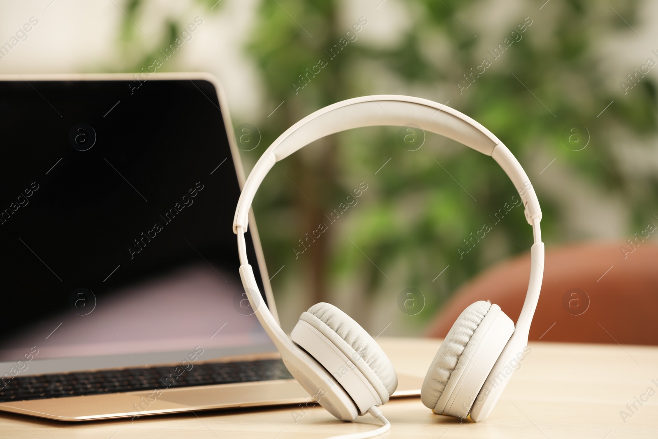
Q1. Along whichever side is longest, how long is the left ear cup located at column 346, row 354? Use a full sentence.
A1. At full length, the left ear cup located at column 346, row 354 measures close to 6.5 centimeters.

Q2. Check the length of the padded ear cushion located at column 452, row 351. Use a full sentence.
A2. Lengthwise, the padded ear cushion located at column 452, row 351 comes in at around 6.4 centimeters.

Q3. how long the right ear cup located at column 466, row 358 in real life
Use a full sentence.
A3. The real-world length of the right ear cup located at column 466, row 358 comes to approximately 6.6 centimeters.

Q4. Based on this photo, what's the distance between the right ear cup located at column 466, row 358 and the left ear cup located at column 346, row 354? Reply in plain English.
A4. Straight-line distance, the right ear cup located at column 466, row 358 to the left ear cup located at column 346, row 354: 6.5 centimeters.

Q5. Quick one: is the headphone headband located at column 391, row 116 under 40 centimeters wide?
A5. yes

